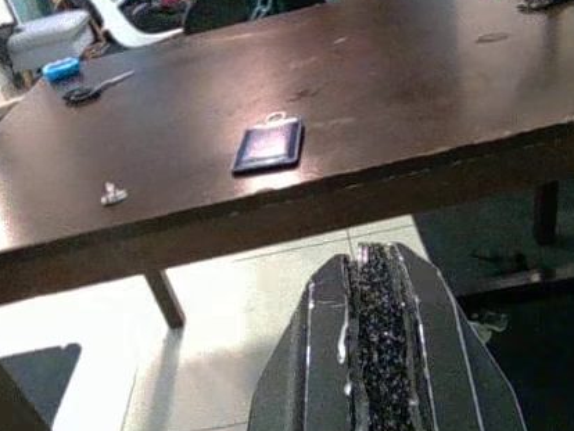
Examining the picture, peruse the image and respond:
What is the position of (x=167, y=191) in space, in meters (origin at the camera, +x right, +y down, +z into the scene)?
(-0.120, -0.024, 0.582)

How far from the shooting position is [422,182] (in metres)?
0.527

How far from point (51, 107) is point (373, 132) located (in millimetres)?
595

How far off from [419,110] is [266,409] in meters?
0.566

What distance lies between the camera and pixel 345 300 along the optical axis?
0.286 feet

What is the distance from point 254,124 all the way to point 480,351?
0.620m

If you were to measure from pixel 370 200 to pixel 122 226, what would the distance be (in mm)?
235

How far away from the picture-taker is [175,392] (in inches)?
51.86

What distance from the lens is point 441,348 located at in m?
0.075

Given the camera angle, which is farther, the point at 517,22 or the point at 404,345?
the point at 517,22

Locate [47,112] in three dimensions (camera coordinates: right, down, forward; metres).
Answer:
(-0.381, -0.164, 0.922)

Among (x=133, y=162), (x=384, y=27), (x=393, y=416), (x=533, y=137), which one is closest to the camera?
(x=393, y=416)

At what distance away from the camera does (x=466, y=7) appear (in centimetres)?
89.1

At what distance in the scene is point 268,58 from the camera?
35.32 inches

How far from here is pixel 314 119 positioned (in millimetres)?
648

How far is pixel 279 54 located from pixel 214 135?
28.7 centimetres

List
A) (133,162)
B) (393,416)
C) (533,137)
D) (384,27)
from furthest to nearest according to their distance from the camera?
(384,27) → (133,162) → (533,137) → (393,416)

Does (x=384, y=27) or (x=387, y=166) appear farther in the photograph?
(x=384, y=27)

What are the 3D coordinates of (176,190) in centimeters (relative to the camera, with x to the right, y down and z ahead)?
(-11.0, -2.5, 58.0)

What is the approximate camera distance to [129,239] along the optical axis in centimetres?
55.2

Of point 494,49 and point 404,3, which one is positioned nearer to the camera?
point 494,49

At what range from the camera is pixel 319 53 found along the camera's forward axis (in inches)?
33.79
